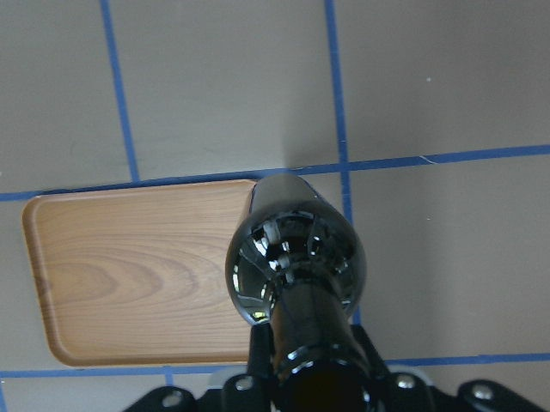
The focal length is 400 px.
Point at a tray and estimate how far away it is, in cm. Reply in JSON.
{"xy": [129, 261], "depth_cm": 48.8}
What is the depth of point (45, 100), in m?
0.464
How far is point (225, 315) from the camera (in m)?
0.489
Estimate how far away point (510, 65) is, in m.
0.412
